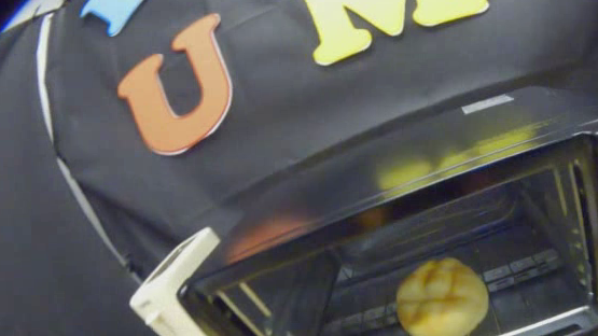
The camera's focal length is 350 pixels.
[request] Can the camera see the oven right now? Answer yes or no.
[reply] Yes
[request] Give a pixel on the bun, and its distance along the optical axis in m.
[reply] [441, 302], 0.245 meters
